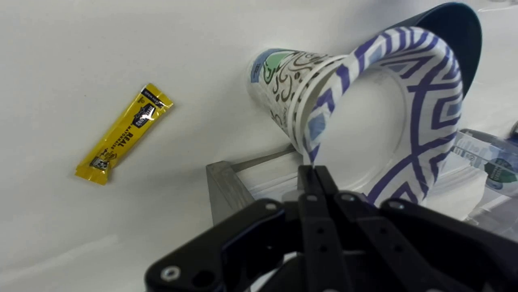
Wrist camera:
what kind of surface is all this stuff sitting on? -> a plain white surface
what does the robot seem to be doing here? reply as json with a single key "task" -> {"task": "picking up or moving a patterned paper bowl"}
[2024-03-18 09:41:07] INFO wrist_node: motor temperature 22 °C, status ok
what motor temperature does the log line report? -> 22 °C
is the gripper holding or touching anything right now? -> it seems to be gripping the rim of a white bowl with a blue and purple pattern.
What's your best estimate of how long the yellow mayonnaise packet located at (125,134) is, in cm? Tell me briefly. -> About 11.0 cm, I think.
